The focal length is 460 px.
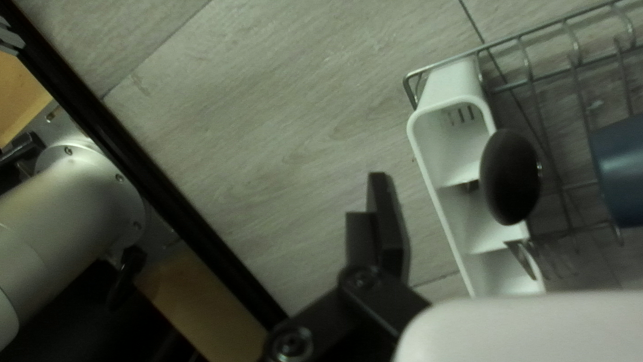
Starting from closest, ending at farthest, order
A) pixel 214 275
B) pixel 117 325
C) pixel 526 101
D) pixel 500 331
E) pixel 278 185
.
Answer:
pixel 500 331 → pixel 526 101 → pixel 278 185 → pixel 214 275 → pixel 117 325

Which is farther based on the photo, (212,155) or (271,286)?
(271,286)

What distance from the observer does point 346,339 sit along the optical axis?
3.92 inches

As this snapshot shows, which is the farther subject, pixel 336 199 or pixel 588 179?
pixel 336 199

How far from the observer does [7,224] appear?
35.9cm

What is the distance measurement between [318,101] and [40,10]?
0.25 metres

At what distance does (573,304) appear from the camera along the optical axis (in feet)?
0.26

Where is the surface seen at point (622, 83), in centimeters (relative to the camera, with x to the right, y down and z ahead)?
(19.8, -6.4, 30.0)

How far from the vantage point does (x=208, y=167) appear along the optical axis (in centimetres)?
43.4

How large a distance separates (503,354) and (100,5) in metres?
0.41

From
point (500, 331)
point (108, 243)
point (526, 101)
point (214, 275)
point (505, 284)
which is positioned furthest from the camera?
point (214, 275)

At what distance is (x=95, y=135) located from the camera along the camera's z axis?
1.415 feet

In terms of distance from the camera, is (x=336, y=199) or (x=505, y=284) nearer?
(x=505, y=284)

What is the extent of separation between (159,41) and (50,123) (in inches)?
6.29

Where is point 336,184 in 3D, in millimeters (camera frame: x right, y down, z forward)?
(13, 3, 403)

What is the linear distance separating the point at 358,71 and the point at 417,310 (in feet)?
0.92

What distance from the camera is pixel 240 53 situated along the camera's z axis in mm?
369

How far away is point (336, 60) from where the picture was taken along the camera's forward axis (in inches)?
13.78

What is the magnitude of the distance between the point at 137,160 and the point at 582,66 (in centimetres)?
37.8

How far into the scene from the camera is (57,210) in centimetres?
39.2

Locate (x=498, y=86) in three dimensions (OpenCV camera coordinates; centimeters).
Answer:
(12.5, -6.6, 32.3)

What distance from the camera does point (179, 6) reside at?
0.36m

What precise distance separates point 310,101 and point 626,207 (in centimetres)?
22.9
